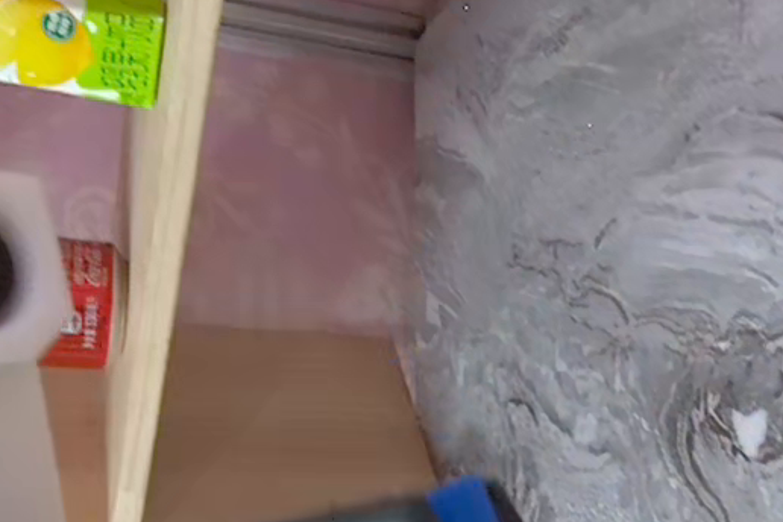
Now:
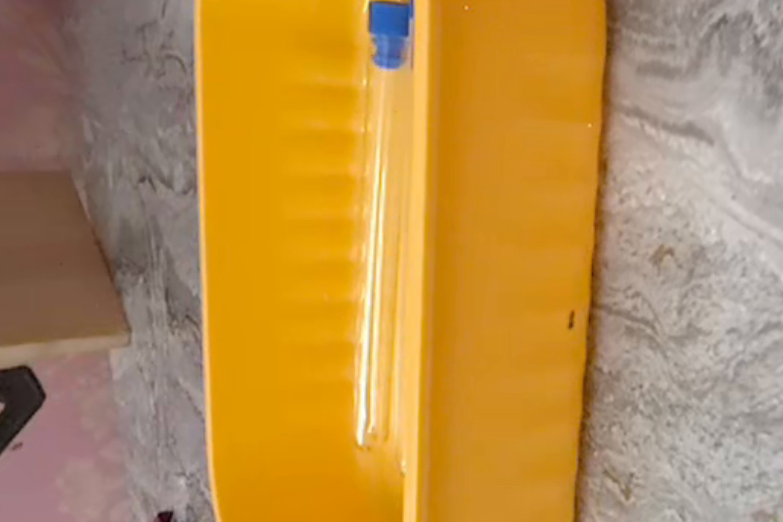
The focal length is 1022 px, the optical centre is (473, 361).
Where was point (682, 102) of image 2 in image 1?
out of view
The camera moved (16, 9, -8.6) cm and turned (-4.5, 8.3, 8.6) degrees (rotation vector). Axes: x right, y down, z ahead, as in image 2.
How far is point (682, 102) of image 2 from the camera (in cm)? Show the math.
Same point in image 1: out of view, so can't triangulate
Estimated depth: about 25.4 cm
